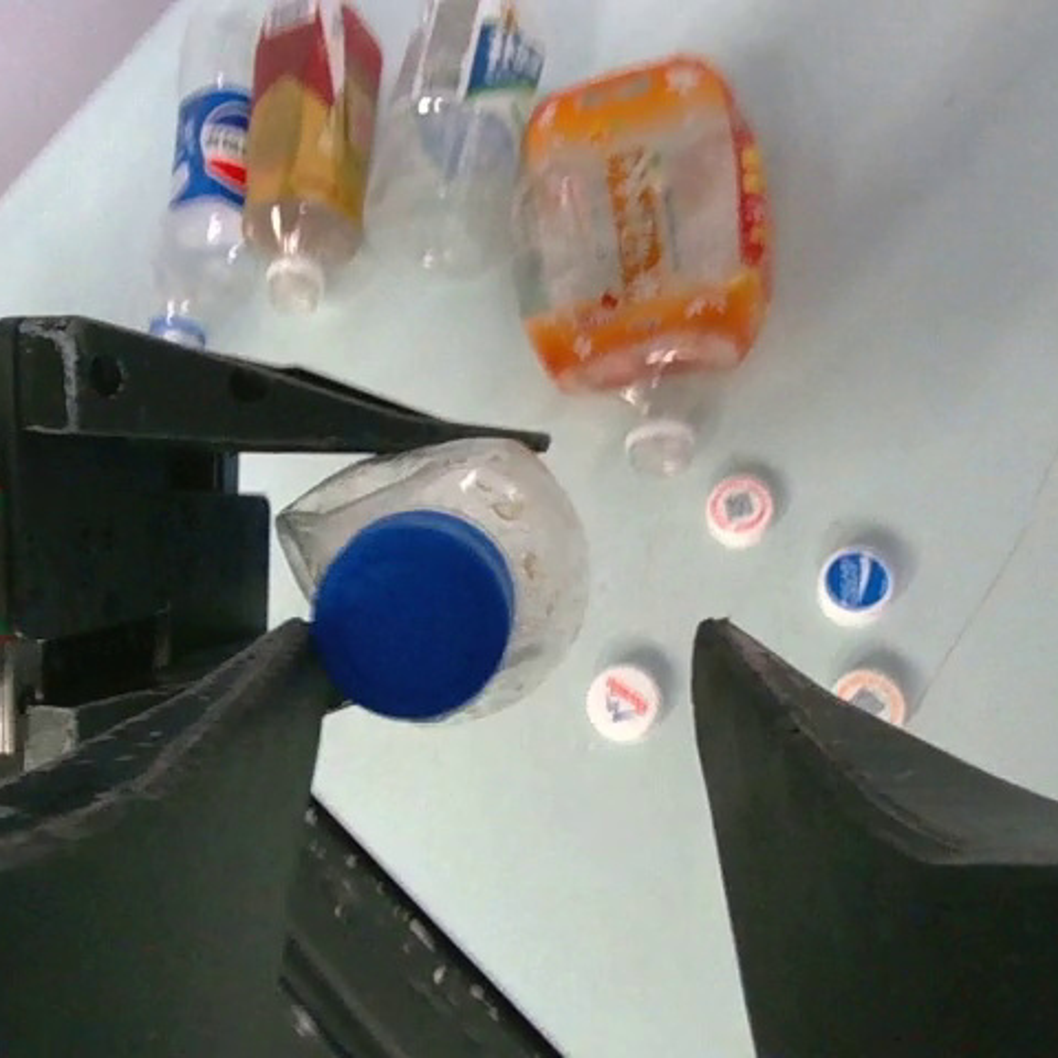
Along the camera's left-right direction, which way would the orange bottle near (642, 254) have to move to get closer to the blue cap near (415, 596): left or right?
left

From the camera's view, is the claim 'the blue cap near (415, 596) is not left of the orange bottle near (642, 254)' mistaken?
yes

To photograph it on a seamless paper sweep, which of the blue cap near (415, 596) or the orange bottle near (642, 254) would need the longer sheet?
the orange bottle

Imagine walking toward the camera from a point far beyond both objects along its line of sight. Which would you reach first, the orange bottle near (642, 254) or the blue cap near (415, 596)?
the orange bottle

